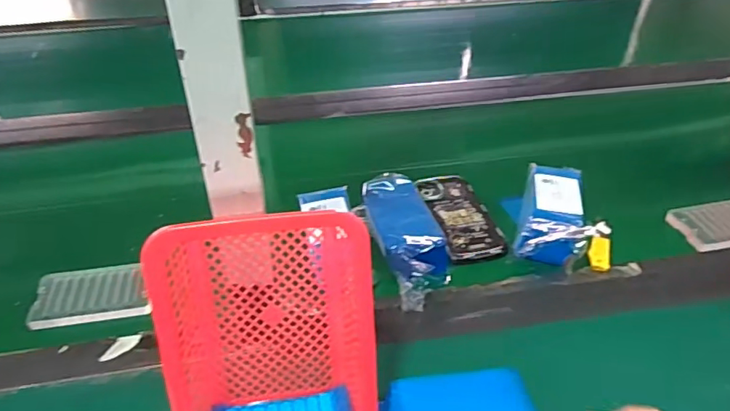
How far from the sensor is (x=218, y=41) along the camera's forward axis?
0.333 metres

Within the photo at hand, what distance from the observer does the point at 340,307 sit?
46.2cm

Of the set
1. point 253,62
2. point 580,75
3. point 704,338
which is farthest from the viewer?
point 253,62

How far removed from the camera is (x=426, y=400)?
0.474m

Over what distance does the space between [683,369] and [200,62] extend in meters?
0.517

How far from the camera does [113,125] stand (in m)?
1.045

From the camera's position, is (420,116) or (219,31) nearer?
(219,31)

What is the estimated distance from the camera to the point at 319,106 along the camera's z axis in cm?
91.3

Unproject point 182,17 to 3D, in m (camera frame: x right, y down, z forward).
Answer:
(-0.112, -0.115, 0.320)

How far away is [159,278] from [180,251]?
0.038 metres

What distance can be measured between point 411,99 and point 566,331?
0.513 m

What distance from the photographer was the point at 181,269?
416 millimetres

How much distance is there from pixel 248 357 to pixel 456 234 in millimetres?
297

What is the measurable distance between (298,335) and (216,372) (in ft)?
0.260

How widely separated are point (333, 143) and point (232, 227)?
115.3 centimetres

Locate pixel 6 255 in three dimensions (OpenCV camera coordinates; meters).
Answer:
(-0.600, 0.084, 0.878)

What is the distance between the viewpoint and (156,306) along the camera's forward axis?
1.236 feet

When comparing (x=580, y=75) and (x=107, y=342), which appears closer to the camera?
(x=107, y=342)

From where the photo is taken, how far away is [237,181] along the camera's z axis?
402mm

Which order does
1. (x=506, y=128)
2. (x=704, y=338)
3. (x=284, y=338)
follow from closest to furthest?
(x=284, y=338), (x=704, y=338), (x=506, y=128)

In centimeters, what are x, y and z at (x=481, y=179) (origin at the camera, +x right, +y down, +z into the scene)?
(40.1, -9.1, 184.4)

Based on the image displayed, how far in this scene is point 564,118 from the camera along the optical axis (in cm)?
194.6

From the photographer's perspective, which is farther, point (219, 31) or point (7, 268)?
point (7, 268)
